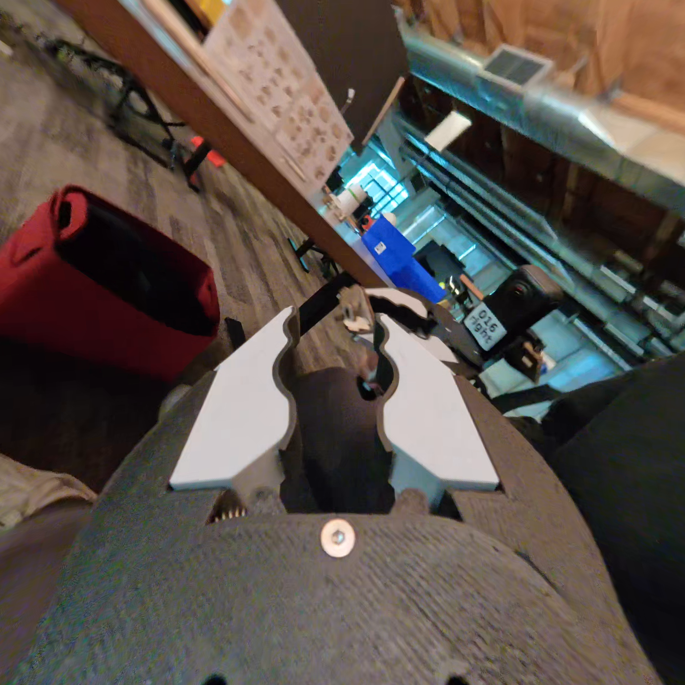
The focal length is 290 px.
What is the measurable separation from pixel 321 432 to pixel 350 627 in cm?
27.5

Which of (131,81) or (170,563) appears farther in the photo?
(131,81)

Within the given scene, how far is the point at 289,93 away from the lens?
24.89 inches

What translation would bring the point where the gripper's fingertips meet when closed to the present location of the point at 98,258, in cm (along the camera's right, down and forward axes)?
(-55.7, -17.7, 50.3)

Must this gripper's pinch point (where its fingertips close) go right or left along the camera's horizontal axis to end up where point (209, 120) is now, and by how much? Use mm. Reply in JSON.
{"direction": "left", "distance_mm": 114}

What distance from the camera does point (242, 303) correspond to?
1538 mm

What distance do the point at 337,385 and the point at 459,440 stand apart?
0.273 metres

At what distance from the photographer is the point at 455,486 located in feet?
0.206

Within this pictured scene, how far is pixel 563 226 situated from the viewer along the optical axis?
4.484m

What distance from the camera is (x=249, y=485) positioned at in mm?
64

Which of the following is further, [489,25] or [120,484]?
[489,25]

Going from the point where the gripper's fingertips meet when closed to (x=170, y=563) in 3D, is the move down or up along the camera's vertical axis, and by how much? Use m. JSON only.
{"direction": "down", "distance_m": 0.051}

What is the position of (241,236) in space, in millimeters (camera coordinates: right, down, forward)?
(-761, -798, 2162)

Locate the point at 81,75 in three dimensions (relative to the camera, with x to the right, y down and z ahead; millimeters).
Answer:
(-1553, -1586, 1707)

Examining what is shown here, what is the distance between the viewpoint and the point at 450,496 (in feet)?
0.204

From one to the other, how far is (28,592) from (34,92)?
6.466 feet

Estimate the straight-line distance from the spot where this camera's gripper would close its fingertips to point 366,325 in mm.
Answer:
38

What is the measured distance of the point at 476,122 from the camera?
4.588 metres

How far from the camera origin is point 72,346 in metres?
0.671

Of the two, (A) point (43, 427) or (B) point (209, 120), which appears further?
(A) point (43, 427)

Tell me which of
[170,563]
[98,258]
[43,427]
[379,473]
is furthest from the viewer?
[98,258]

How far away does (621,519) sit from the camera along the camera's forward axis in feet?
0.721

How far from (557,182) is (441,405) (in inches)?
219.06

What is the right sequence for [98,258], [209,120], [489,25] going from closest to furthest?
1. [209,120]
2. [98,258]
3. [489,25]

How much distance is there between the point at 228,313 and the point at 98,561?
4.695 ft

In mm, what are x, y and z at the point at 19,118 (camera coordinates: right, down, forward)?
(-1210, -840, 1076)

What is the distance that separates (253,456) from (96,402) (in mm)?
850
